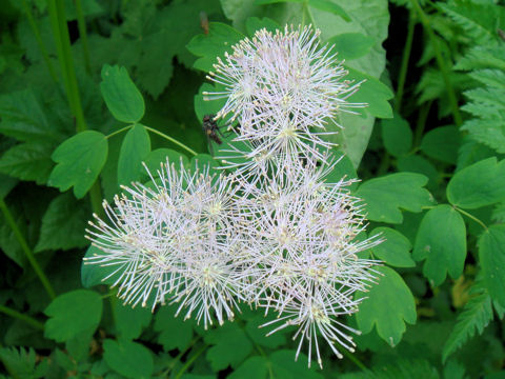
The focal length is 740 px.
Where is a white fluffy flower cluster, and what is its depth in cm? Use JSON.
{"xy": [251, 207], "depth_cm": 19.0}
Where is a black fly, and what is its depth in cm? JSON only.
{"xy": [211, 132], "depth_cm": 20.0}
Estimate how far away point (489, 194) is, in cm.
19.4
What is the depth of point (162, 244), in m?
0.188
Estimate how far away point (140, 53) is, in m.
0.278
